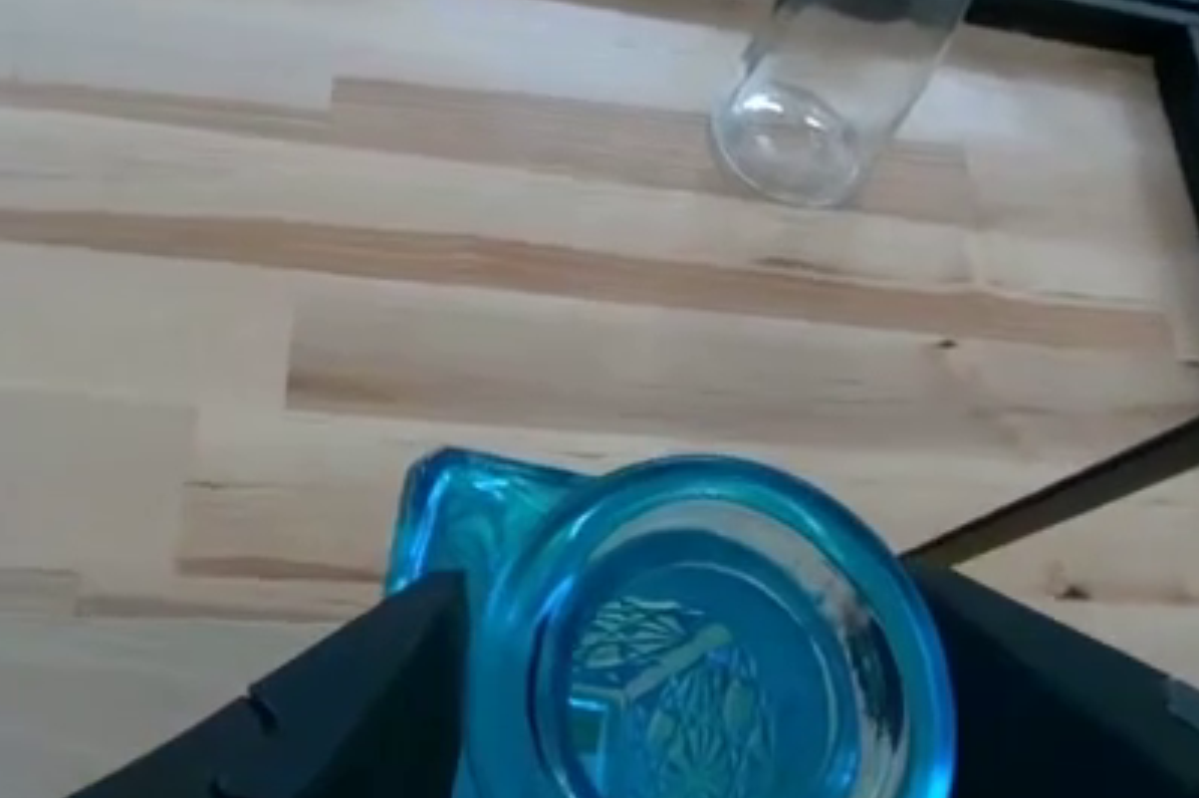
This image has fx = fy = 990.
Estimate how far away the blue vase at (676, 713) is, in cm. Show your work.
Actual span ≈ 4.5 cm
Endpoints: (469, 715), (951, 711)
Apparent span = sqrt((951 - 469)^2 + (715 - 711)^2) = 482 px
Depth = focal length * actual span / apparent span = 990 * 4.5 / 482 = 9.2 cm
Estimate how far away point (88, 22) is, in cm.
29.6
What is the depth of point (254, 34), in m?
0.31
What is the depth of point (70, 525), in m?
0.24
